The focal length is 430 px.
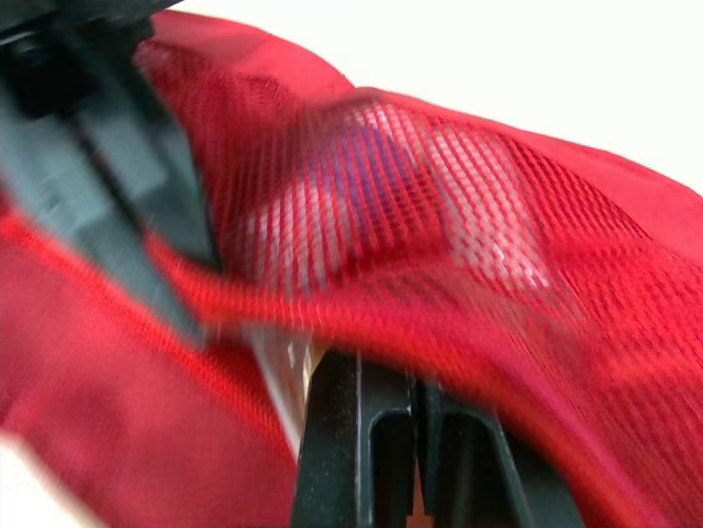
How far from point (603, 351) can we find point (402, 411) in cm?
6.6

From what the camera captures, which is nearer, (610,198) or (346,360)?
(346,360)

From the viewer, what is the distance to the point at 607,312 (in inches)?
4.33

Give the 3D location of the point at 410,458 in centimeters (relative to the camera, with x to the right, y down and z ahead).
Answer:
(0.8, 2.8, 6.2)

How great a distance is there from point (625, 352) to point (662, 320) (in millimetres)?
18

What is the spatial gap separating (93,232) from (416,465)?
70 millimetres

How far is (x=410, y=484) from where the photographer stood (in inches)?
2.52

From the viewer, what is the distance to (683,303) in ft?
0.373

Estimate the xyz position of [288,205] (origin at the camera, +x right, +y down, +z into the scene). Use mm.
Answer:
(-15, -14, 100)

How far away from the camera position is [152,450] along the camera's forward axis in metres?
0.122

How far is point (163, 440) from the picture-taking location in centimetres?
12.2

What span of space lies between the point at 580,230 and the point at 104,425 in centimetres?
15.2

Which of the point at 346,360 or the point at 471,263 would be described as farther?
the point at 471,263

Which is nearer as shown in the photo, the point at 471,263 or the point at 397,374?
the point at 397,374

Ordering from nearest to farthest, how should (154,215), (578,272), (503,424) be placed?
(503,424)
(154,215)
(578,272)

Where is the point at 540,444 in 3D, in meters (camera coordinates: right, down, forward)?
(0.026, 0.025, 0.059)

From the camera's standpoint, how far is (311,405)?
0.201ft

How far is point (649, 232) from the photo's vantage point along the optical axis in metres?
0.137

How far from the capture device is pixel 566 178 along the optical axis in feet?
0.463

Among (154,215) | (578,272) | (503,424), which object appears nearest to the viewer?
(503,424)

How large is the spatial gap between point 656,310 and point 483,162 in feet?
0.200

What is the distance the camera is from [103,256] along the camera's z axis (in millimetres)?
79
